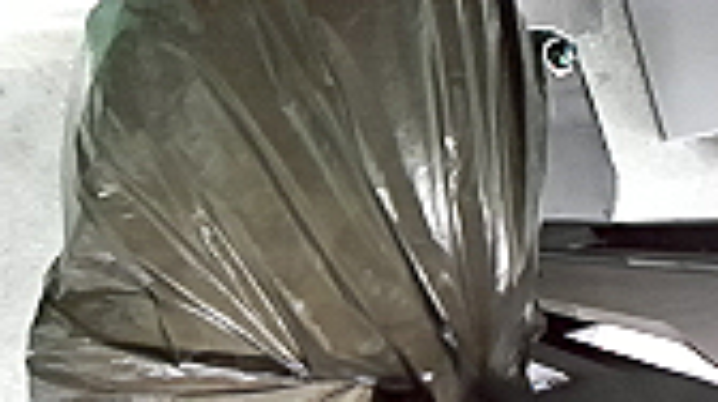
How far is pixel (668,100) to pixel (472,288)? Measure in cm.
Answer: 129.3
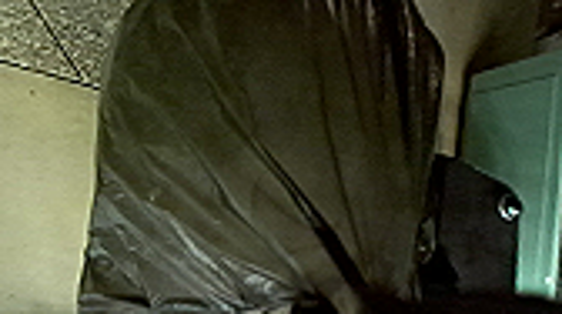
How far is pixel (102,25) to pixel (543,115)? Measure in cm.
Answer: 109.8
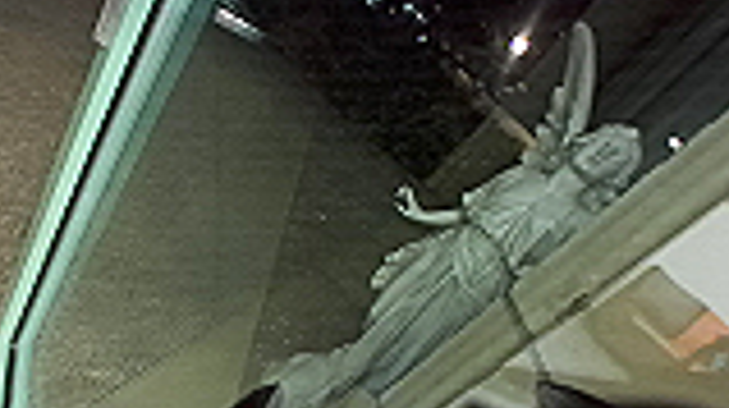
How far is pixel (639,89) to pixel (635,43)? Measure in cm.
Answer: 2.0
